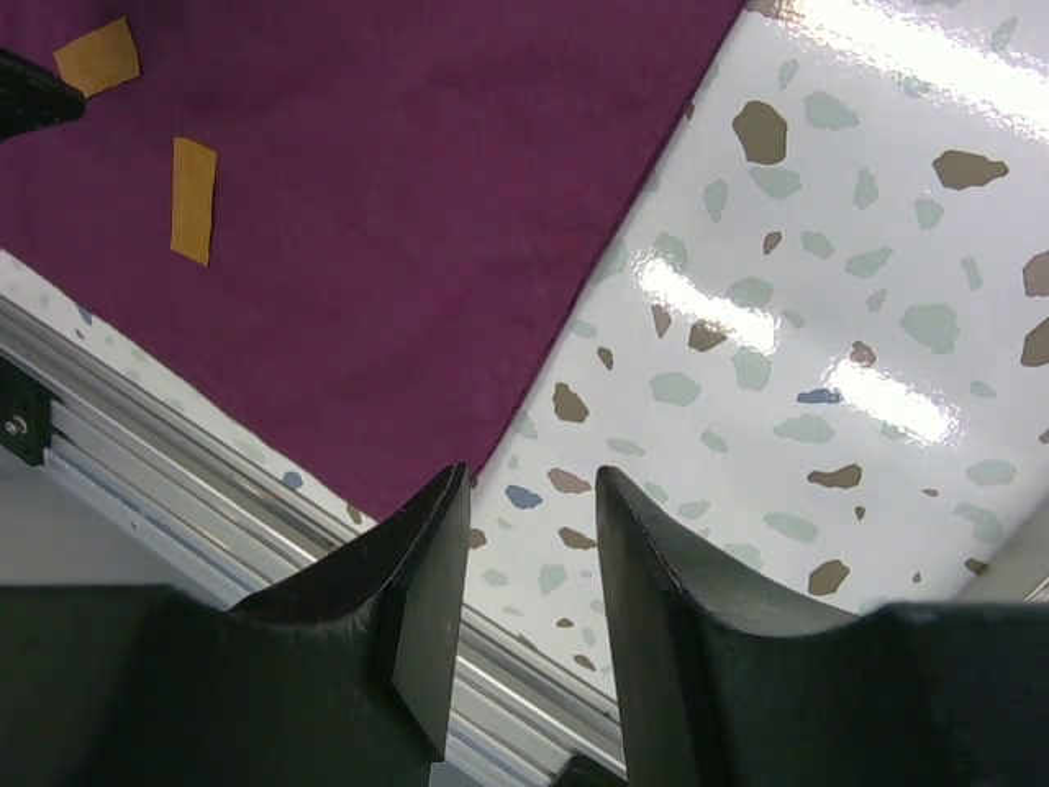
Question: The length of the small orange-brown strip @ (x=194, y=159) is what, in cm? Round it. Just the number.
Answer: 6

